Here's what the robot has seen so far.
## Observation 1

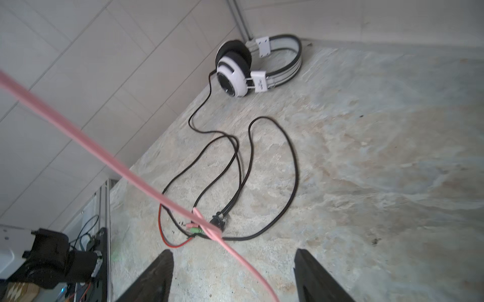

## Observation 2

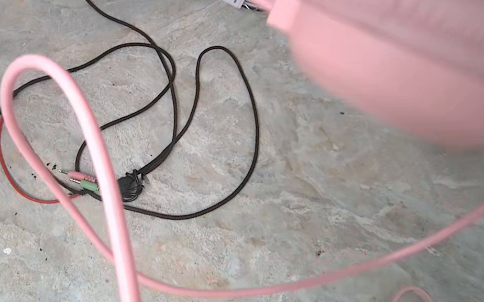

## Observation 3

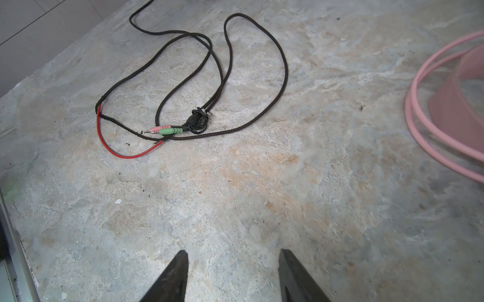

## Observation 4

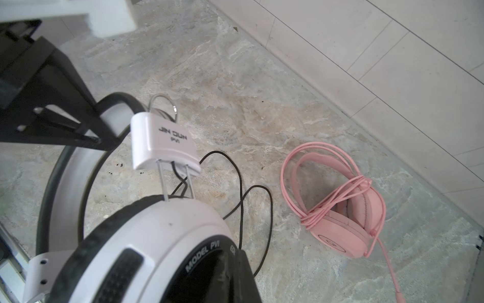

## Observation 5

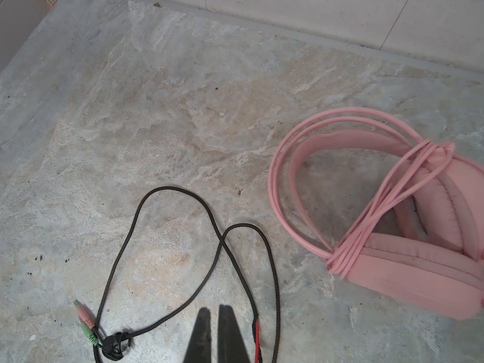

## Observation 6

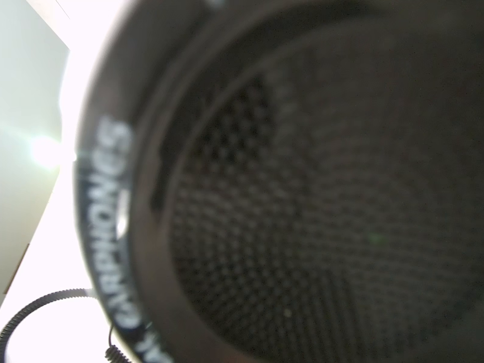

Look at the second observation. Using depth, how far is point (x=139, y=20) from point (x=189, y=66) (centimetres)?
10.6
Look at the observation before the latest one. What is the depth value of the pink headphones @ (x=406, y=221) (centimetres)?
27.8
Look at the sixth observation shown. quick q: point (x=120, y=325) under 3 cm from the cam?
no
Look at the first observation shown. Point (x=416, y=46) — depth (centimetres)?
28.5
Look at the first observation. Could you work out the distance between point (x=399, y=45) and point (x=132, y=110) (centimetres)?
70.0
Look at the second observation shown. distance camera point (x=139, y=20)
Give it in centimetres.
50.1
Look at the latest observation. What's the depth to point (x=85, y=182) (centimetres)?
5.6
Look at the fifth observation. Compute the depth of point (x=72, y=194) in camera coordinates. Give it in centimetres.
33.6
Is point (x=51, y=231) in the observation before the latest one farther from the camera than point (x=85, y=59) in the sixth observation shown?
yes
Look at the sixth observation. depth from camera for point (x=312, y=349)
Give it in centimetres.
7.0
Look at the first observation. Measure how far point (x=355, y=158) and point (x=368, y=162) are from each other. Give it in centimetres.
1.6
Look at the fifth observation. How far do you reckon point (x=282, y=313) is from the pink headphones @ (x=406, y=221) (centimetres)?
17.6
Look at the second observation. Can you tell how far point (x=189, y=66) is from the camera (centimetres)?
49.2
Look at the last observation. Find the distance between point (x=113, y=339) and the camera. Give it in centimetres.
5.8
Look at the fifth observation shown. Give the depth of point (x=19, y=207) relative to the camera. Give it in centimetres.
33.3
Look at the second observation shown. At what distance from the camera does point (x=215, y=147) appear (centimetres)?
45.7
